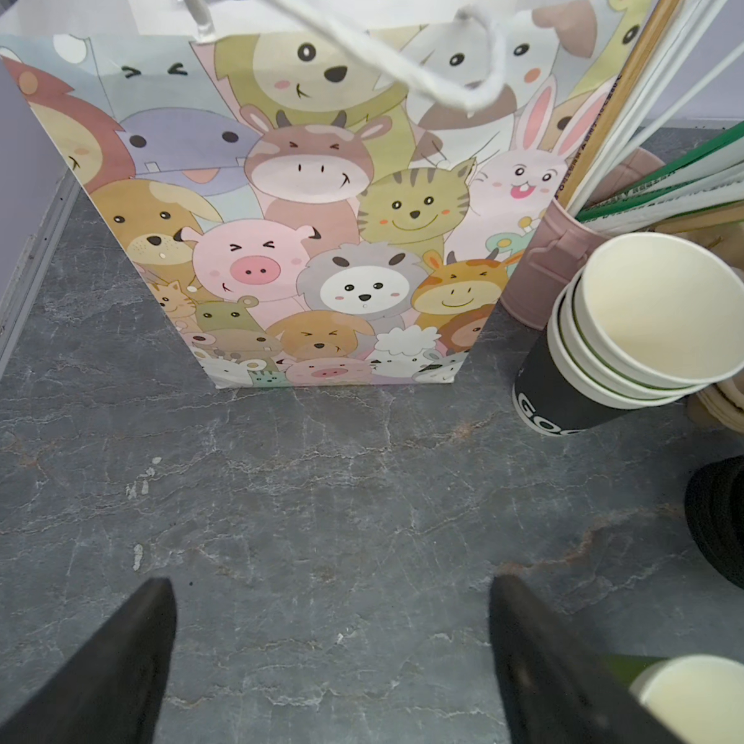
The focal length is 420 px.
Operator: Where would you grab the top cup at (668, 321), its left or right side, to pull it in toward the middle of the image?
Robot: Left
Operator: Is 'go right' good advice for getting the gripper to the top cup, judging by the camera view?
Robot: Yes
